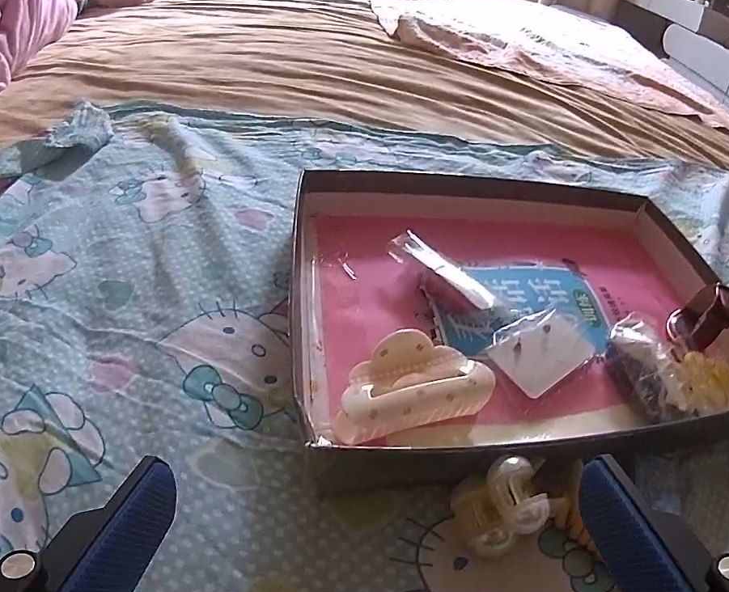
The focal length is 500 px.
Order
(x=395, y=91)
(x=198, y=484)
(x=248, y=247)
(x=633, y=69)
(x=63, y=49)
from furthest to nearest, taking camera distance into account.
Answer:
(x=633, y=69) → (x=63, y=49) → (x=395, y=91) → (x=248, y=247) → (x=198, y=484)

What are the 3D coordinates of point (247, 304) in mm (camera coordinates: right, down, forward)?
(-69, 5, 290)

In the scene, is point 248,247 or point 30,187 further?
point 30,187

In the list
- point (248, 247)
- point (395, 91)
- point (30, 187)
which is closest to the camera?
point (248, 247)

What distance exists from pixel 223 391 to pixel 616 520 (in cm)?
19.9

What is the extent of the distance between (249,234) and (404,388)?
17.6cm

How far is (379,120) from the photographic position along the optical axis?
528 mm

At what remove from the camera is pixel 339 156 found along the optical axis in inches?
17.62

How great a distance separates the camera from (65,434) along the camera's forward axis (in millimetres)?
209

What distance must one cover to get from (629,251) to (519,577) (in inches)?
11.86

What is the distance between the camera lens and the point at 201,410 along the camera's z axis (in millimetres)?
232

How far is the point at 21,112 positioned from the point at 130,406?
569mm

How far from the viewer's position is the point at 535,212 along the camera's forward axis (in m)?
0.387

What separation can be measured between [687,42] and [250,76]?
2128mm

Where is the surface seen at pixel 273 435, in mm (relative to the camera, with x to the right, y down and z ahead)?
(-44, 66, 229)

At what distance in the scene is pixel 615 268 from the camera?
1.170 feet

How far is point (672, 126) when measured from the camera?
0.672m

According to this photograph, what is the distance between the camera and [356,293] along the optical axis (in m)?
0.307

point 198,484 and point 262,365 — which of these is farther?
point 262,365

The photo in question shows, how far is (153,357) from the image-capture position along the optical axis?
0.839 feet

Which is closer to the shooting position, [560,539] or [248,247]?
[560,539]

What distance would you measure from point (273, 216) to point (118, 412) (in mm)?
189

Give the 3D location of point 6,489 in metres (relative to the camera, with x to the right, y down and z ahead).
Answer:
(-0.172, 0.089, 0.179)
